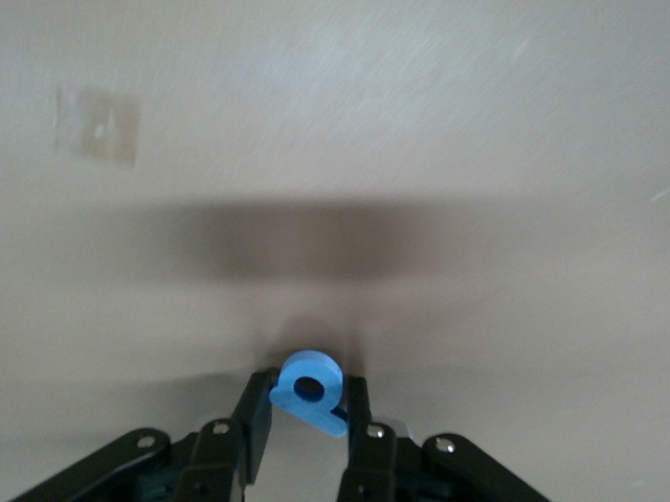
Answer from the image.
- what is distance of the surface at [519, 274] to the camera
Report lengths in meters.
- 0.148 m
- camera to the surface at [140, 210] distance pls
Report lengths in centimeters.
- 14.8 cm
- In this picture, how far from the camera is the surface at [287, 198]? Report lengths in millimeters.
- 145 mm
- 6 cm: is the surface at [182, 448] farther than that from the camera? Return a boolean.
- True
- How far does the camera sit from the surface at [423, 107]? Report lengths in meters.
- 0.136 m
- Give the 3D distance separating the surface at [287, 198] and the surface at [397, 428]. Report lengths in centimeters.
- 10.1 cm
